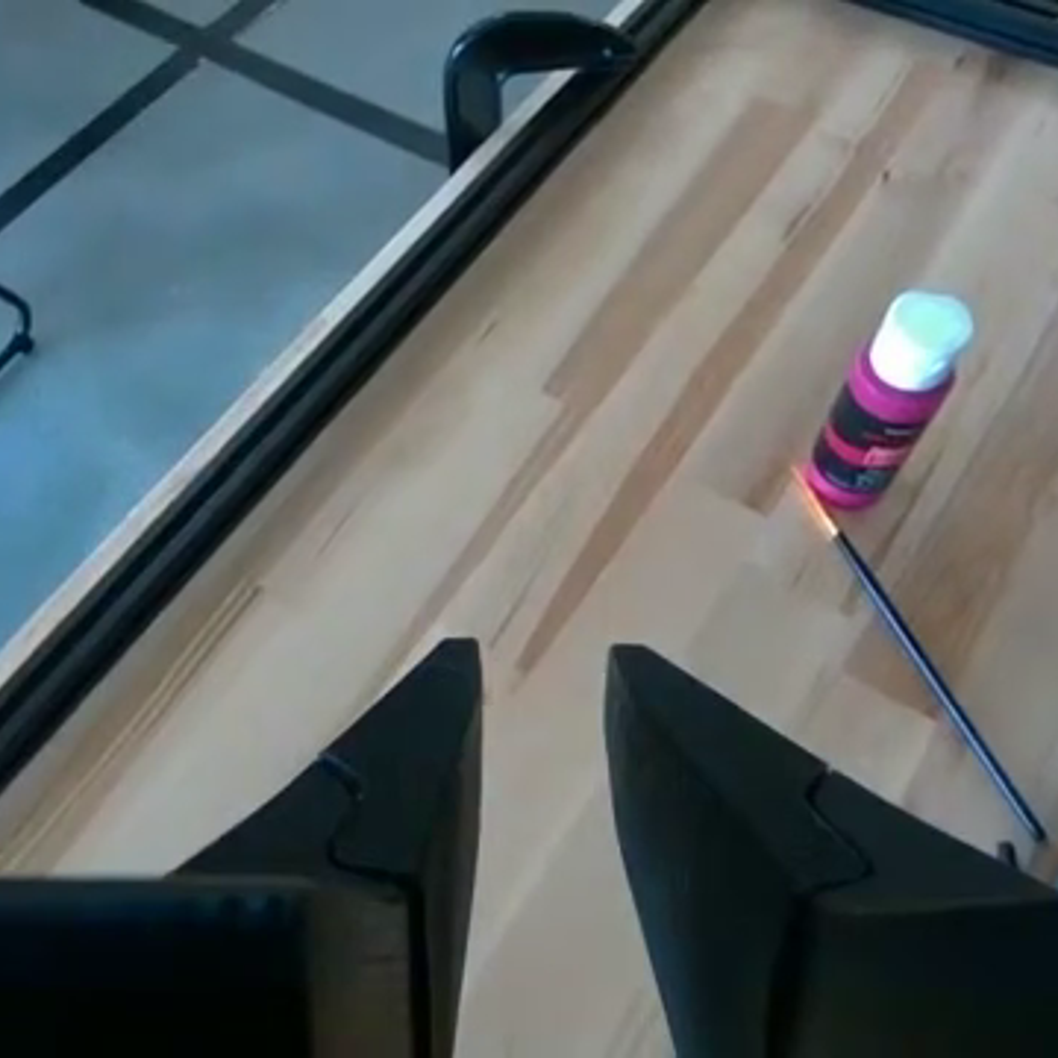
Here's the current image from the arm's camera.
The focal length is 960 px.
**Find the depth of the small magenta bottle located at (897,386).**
32.2 cm

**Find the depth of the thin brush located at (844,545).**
37.9 cm

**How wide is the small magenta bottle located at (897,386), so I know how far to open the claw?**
3.1 cm

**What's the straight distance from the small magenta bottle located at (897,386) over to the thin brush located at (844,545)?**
7.9 cm

